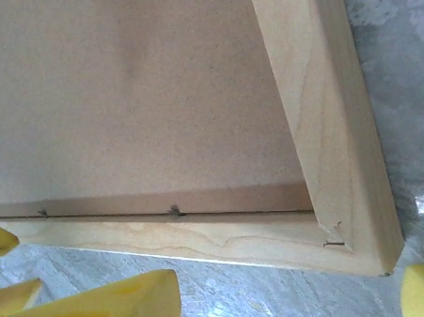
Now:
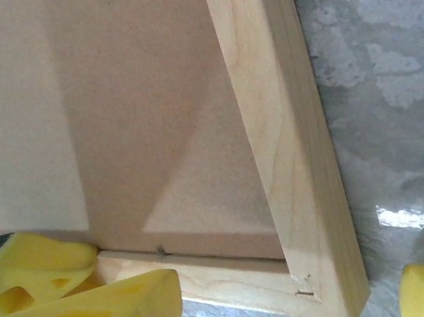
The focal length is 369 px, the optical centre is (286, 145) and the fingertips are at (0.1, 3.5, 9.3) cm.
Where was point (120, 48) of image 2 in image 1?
out of view
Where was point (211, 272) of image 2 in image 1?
[229, 229]
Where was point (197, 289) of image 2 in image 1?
[215, 248]
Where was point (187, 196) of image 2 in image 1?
[204, 148]
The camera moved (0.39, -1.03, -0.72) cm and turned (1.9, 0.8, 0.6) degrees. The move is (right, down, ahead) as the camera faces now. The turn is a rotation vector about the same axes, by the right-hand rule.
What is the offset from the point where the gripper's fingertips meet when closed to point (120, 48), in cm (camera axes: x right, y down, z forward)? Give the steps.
Match in image 1: out of view, so can't triangulate
Depth by eye ~ 11.9 cm
Right of the camera = (x - centre x) * depth / focal length = (120 - 286) * 11.9 / 369 = -5.4 cm
Down from the camera = (y - centre y) * depth / focal length = (48 - 145) * 11.9 / 369 = -3.1 cm
Offset = (right, down, depth) - fingertips = (-5.4, -3.1, 11.9) - (0.1, 3.5, 9.3) = (-5.5, -6.6, 2.6) cm
Would the fingertips close on that exact spot? no
